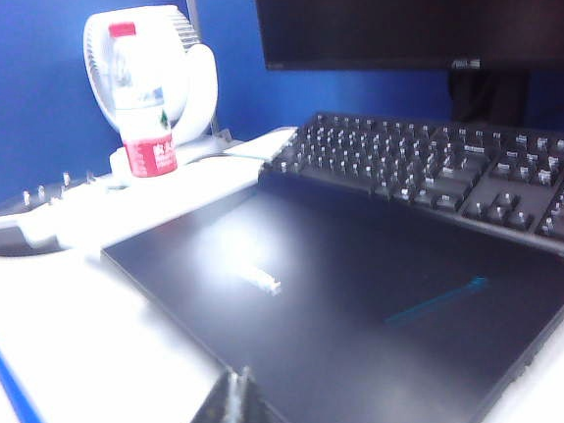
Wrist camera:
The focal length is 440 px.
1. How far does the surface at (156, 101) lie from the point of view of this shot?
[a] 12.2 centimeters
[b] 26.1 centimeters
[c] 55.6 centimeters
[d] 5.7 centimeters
[c]
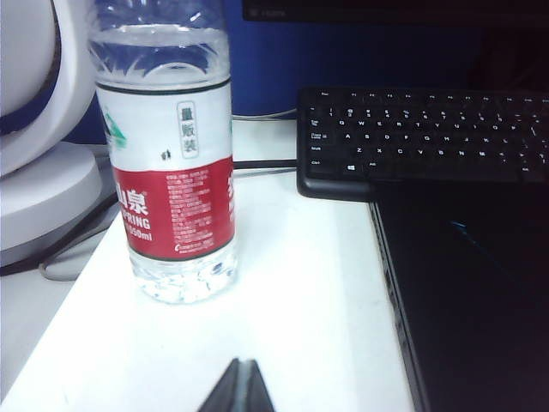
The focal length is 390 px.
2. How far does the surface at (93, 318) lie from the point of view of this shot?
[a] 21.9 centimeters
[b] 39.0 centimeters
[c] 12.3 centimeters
[a]
